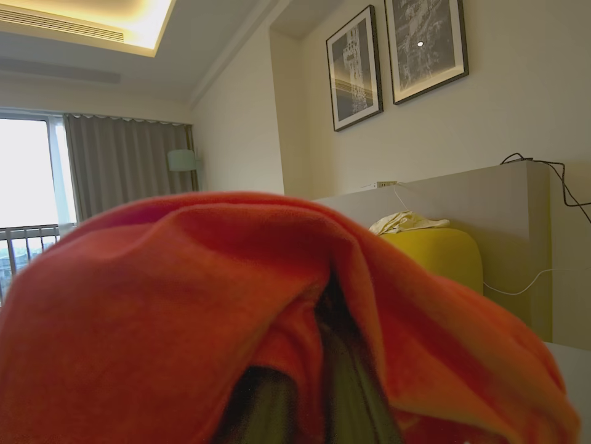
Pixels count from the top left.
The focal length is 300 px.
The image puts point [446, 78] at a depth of 4 ft.
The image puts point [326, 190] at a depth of 7 ft.
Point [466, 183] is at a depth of 3 ft.
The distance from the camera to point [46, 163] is 9 ft.
